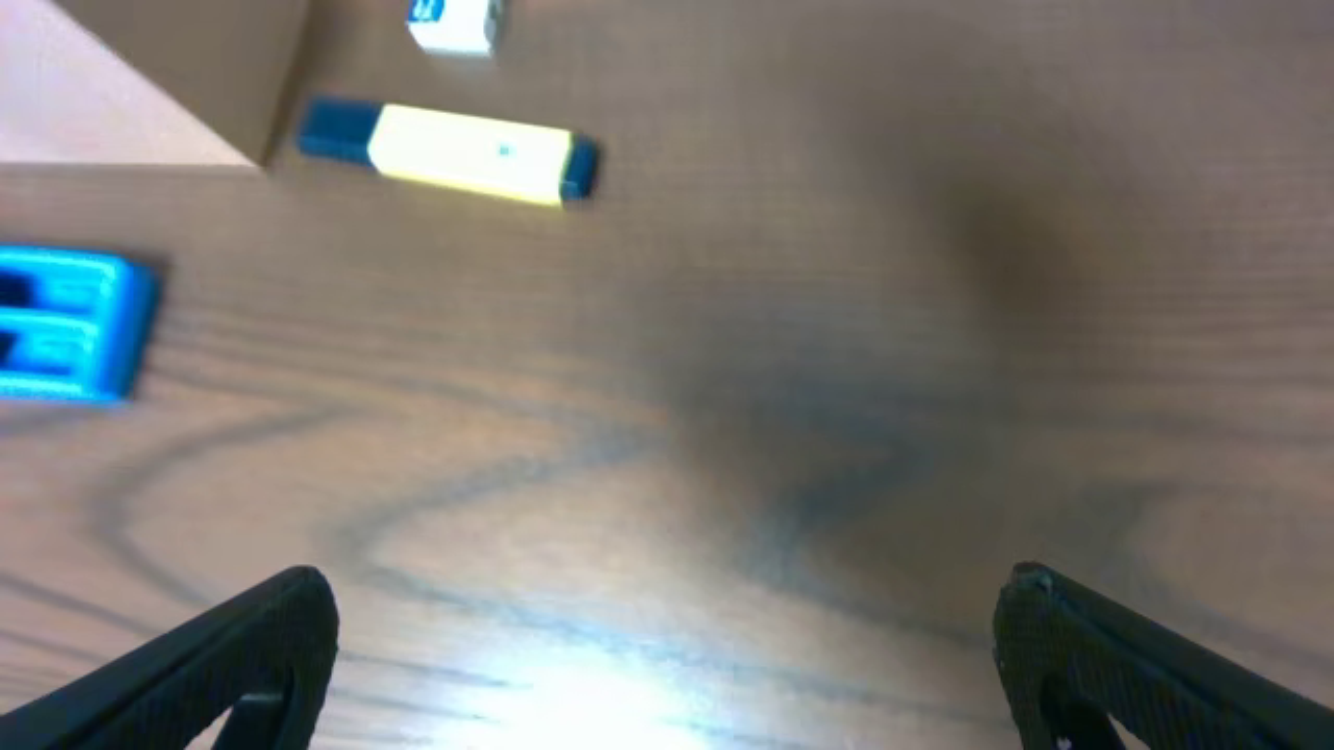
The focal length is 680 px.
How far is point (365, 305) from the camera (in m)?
0.250
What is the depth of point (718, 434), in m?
0.222
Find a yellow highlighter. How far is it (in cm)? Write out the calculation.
Location: (526, 163)
Opposite edges: (442, 185), (453, 115)
Apparent span = √((453 - 442)² + (185 - 115)²) = 71 px
True span ≈ 2.6 cm
Distance = focal length × true span / apparent span = 680 × 2.6 / 71 = 24.9 cm
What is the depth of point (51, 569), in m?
0.240
